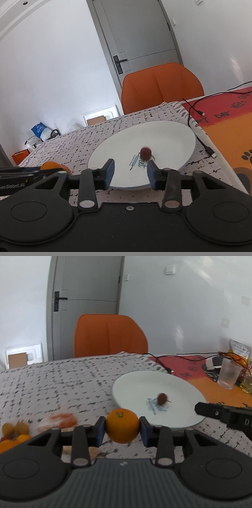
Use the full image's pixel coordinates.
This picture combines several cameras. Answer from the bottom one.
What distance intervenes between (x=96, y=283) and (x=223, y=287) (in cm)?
137.0

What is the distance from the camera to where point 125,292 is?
1.49 m

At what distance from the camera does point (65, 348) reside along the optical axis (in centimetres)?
157.7

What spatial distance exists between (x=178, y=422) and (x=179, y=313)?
0.94 metres

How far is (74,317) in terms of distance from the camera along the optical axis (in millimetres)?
1468

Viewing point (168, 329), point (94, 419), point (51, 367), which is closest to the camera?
point (94, 419)

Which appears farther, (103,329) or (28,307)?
(28,307)

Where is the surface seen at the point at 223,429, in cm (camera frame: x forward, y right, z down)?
(25.3, 21.8, 10.3)

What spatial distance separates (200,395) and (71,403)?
0.29 m

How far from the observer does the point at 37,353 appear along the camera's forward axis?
1.41m

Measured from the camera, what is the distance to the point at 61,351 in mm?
1569

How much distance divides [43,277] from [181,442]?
1776 millimetres

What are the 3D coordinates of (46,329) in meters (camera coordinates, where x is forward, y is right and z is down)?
(1.360, -0.885, -0.592)

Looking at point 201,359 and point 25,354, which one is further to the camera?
point 25,354

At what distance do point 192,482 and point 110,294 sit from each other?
6.173 feet

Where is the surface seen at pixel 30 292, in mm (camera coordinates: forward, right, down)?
(1064, -1011, -971)

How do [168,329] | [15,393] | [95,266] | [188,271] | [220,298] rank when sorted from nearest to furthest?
[15,393] < [220,298] < [188,271] < [168,329] < [95,266]

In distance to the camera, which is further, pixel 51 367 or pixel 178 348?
pixel 178 348

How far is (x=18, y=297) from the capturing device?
101.3 centimetres

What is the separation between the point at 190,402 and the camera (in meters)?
0.31

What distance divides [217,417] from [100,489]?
152mm

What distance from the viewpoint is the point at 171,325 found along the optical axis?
102.9cm

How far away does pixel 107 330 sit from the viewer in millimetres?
822
